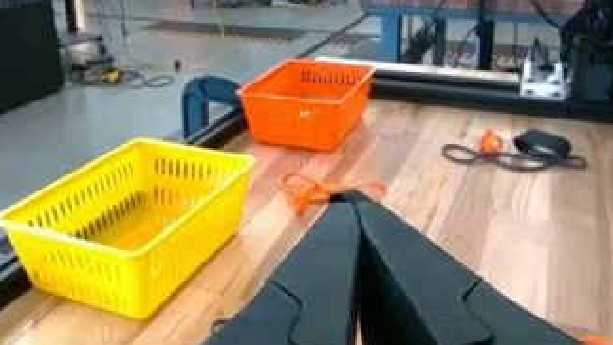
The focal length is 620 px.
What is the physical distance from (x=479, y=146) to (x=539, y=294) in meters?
0.255

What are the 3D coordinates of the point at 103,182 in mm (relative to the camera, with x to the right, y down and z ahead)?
(-154, 7, 465)

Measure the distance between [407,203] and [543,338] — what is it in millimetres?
464

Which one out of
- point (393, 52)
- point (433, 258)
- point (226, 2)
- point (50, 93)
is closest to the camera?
point (433, 258)

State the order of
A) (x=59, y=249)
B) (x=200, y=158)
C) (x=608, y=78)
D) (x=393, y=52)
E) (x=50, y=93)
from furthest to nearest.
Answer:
(x=50, y=93) > (x=393, y=52) > (x=608, y=78) > (x=200, y=158) > (x=59, y=249)

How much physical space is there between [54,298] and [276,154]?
0.920 feet

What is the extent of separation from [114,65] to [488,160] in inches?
153.38

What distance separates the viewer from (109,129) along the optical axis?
10.320 feet

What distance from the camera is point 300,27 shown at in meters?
4.957

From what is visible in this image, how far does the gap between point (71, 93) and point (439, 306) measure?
3.927m

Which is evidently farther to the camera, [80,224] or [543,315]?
[80,224]

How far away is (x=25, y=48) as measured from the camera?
342.9 cm

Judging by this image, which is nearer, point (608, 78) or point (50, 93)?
point (608, 78)

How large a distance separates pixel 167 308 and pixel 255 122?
0.293 m

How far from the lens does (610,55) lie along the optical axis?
680mm

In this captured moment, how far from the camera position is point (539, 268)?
0.434m

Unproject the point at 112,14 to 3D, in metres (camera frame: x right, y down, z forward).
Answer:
(-1.683, -1.377, 5.234)

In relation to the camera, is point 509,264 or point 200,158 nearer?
point 509,264

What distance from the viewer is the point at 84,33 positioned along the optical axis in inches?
180.34

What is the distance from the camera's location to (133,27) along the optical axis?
5115 mm

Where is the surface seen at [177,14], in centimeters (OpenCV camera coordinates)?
(-116.6, -143.1, 544.7)

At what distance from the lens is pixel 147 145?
1.623ft

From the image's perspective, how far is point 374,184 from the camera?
0.556m
